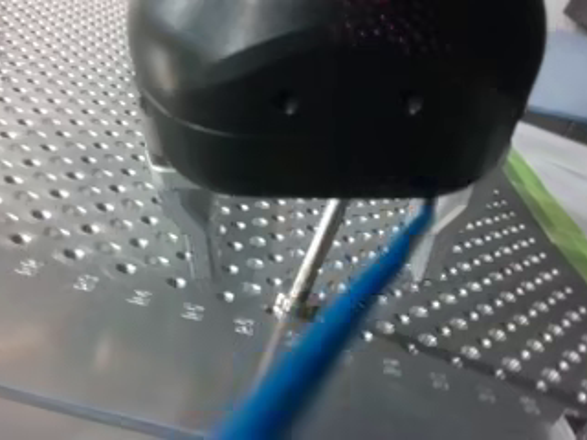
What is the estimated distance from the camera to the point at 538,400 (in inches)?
9.11

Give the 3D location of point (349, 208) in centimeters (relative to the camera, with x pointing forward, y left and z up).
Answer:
(33.5, -3.3, 0.7)

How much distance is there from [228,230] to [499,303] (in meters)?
0.148

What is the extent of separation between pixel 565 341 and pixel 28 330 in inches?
9.68

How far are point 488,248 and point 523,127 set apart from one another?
48.6 cm

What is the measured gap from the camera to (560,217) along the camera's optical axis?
0.460m

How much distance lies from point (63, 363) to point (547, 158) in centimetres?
62.2

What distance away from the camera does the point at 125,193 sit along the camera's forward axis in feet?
0.865

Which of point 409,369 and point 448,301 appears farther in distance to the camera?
point 448,301

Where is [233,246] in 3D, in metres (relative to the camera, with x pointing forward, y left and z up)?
(0.257, 0.028, -0.012)

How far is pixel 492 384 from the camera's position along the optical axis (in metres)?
0.230

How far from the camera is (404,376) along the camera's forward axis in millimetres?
215

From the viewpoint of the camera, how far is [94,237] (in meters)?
0.225

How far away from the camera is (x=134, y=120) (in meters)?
0.343

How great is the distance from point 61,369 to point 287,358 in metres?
0.077

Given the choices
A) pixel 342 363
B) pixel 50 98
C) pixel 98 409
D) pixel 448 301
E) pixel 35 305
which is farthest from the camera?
pixel 50 98

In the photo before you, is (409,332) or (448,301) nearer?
(409,332)

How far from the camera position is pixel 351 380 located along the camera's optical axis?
203mm

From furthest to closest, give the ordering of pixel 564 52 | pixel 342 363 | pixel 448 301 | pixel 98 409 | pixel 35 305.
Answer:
pixel 564 52, pixel 448 301, pixel 342 363, pixel 35 305, pixel 98 409

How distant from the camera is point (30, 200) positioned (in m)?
0.234

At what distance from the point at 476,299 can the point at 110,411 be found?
0.197 meters

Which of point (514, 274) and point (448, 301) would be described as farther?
point (514, 274)

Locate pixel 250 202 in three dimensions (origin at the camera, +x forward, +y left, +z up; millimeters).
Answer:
(298, 23, 9)
